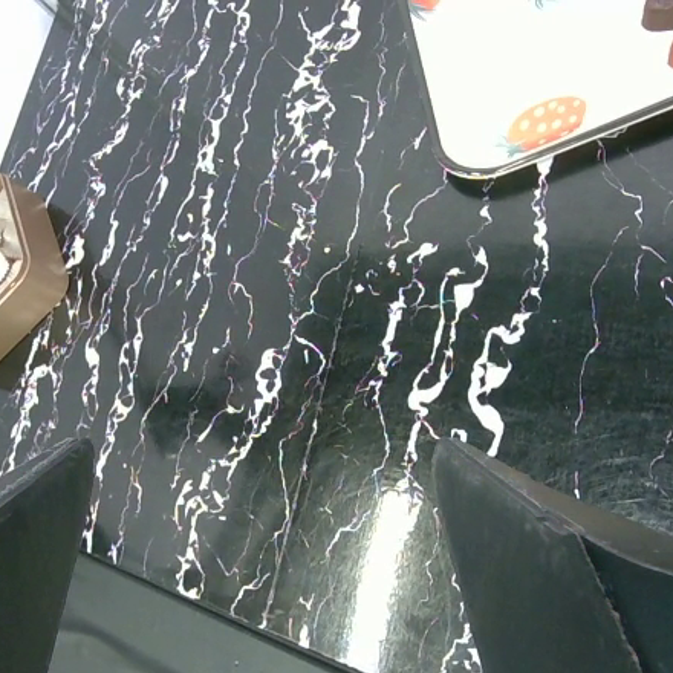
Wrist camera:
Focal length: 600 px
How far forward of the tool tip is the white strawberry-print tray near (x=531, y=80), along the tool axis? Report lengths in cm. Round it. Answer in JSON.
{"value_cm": 35}
